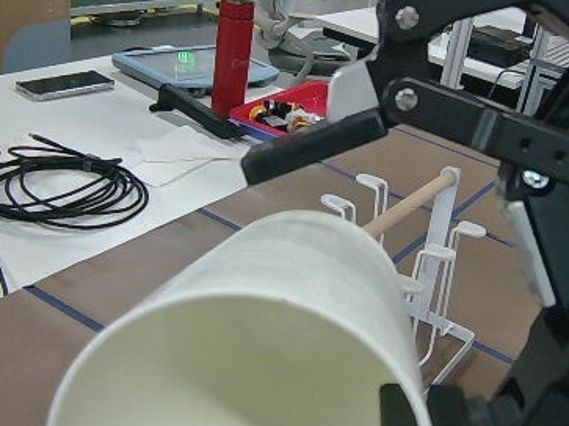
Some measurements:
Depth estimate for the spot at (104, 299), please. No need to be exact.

Roughly 744 mm

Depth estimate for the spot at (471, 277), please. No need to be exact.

Roughly 858 mm

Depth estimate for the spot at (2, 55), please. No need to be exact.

Roughly 3086 mm

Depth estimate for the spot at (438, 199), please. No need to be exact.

Roughly 689 mm

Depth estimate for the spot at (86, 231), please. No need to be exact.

Roughly 994 mm

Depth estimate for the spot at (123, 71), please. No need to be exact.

Roughly 1528 mm

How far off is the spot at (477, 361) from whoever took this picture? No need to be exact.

Roughly 721 mm

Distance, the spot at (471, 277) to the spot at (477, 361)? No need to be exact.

Roughly 157 mm

